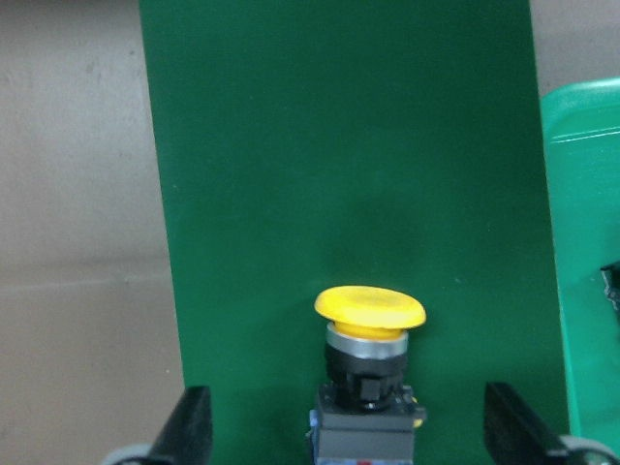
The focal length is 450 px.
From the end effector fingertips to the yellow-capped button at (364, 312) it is 3.3 cm.
